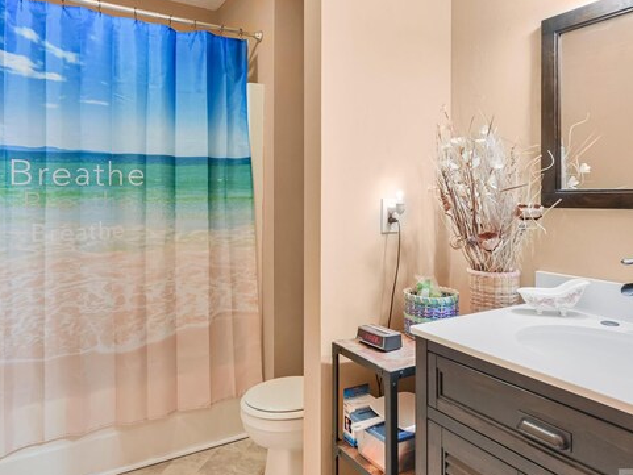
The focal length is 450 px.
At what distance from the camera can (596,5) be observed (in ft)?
4.12

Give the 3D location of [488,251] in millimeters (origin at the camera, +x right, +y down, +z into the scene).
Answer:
(555, 46, 1429)

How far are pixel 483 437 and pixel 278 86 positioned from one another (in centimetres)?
198

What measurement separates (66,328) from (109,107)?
3.38ft

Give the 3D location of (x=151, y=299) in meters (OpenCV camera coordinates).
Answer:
(-0.79, 0.30, 2.22)

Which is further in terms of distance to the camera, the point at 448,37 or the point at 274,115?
the point at 274,115

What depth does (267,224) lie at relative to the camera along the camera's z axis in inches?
97.2

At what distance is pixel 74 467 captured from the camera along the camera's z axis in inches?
82.6

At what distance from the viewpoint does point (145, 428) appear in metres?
2.24

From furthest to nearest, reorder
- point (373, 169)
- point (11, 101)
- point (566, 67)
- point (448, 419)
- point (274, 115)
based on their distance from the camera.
point (274, 115) > point (11, 101) > point (373, 169) > point (566, 67) > point (448, 419)

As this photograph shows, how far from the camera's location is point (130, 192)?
218 cm

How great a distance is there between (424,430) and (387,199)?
810 millimetres

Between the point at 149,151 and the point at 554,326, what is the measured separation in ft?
6.14

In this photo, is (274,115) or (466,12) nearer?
(466,12)

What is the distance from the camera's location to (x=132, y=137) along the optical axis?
2.17 m

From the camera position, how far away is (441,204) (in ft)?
5.42

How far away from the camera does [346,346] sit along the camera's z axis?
1.47 metres

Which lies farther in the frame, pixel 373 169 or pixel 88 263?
pixel 88 263

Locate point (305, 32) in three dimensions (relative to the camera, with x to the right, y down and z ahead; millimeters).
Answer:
(-36, -739, 1612)

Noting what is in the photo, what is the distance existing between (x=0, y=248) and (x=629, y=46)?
7.80 ft

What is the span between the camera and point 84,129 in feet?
6.85

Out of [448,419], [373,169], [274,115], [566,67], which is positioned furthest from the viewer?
[274,115]

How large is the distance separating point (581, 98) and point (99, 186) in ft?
6.48
